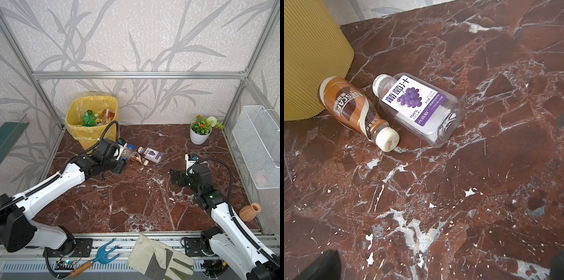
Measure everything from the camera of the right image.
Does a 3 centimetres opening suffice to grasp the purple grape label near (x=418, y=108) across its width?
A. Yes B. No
B. No
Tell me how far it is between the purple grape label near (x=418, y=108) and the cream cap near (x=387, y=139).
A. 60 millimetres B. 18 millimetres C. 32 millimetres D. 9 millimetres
A. 60 millimetres
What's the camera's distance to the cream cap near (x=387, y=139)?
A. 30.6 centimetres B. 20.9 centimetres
A. 30.6 centimetres
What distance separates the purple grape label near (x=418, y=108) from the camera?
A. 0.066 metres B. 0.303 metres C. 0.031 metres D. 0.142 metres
B. 0.303 metres
